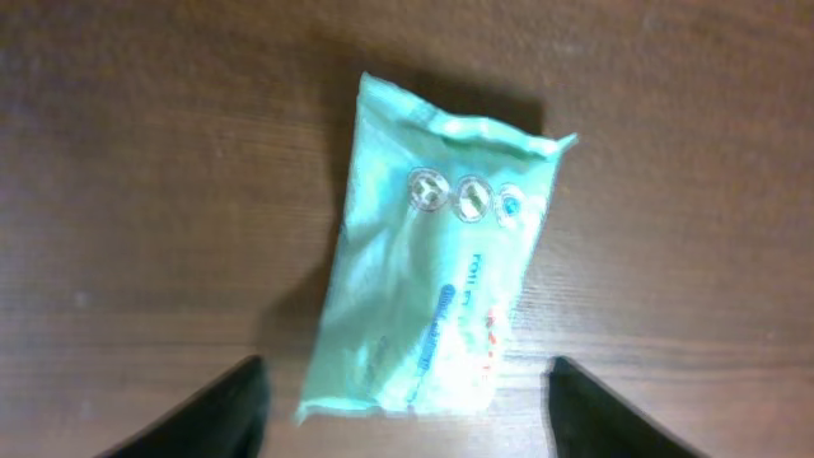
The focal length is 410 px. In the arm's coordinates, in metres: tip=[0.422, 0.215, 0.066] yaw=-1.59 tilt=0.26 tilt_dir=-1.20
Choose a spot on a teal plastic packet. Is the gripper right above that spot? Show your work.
Teal plastic packet: pixel (450, 182)
Spot straight below the gripper: (371, 288)
Offset right in the image ~ 0.025 m
Offset up in the image ~ 0.035 m
Image right, in the arm's axes = (cos(yaw), sin(yaw)) = (cos(-1.59), sin(-1.59)) = (-0.019, -1.000)
Image up, in the arm's axes = (-sin(yaw), cos(yaw)) = (1.000, -0.019)
Move = offset right * image right + offset up * image up = 0.025 * (-0.019, -1.000) + 0.035 * (1.000, -0.019) = (0.035, -0.026) m
Goal = tip + move = (0.422, 0.215) + (0.035, -0.026) = (0.457, 0.189) m
Length of the move = sqrt(0.035**2 + (-0.026)**2) = 0.044 m
Lined up (within 0.02 m)? 0.044 >= 0.02, so no
